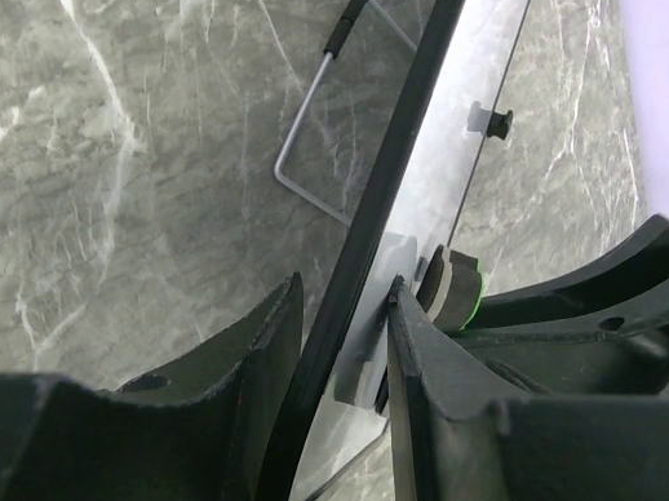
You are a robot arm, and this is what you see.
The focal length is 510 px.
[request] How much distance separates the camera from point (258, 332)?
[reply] Estimated at 0.103 m.
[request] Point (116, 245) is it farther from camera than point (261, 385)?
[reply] Yes.
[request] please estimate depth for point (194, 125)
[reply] 0.290 m from the camera.
